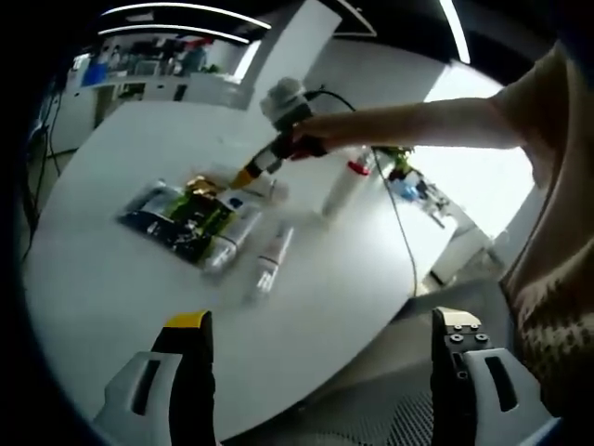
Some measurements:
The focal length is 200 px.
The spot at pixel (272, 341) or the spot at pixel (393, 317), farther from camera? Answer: I'd go with the spot at pixel (393, 317).
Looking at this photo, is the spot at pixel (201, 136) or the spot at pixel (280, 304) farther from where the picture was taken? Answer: The spot at pixel (201, 136) is the more distant one.
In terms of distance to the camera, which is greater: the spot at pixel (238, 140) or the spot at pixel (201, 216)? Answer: Looks like the spot at pixel (238, 140).
